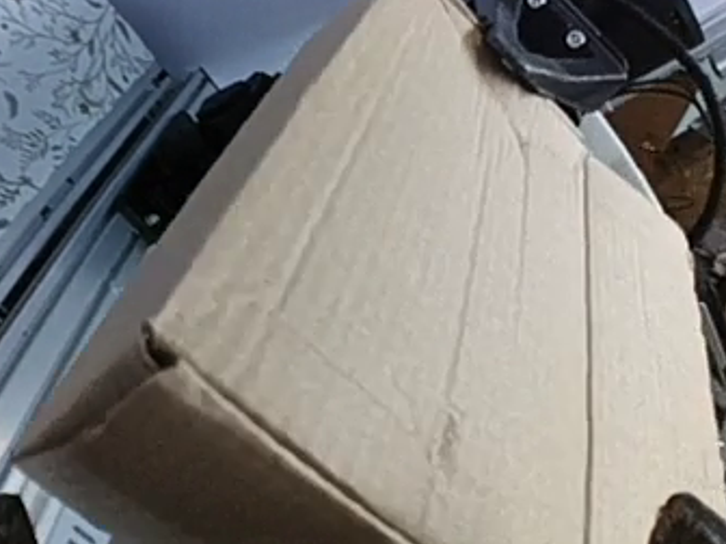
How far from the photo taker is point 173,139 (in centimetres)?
68.0

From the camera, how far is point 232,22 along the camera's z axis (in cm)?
79.5

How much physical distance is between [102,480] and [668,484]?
4.66 inches

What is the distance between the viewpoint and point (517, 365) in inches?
5.18

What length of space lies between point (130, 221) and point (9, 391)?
223 millimetres

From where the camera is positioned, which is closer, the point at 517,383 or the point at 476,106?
the point at 517,383

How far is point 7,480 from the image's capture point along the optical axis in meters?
0.390

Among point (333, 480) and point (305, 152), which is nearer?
point (333, 480)

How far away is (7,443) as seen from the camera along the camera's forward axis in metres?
0.403

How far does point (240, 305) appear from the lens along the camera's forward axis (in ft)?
0.298

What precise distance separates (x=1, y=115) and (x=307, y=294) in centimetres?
51.4

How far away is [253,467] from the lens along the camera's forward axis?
3.33 inches

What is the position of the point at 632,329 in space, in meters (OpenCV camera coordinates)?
(0.068, 0.016, 0.180)

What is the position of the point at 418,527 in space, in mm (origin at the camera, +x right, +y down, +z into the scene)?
(7, 34, 93)

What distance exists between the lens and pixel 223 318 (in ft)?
0.287

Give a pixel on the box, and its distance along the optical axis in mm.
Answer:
(415, 309), 118 mm

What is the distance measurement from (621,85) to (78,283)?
41.1 cm

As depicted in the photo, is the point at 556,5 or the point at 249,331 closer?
the point at 249,331
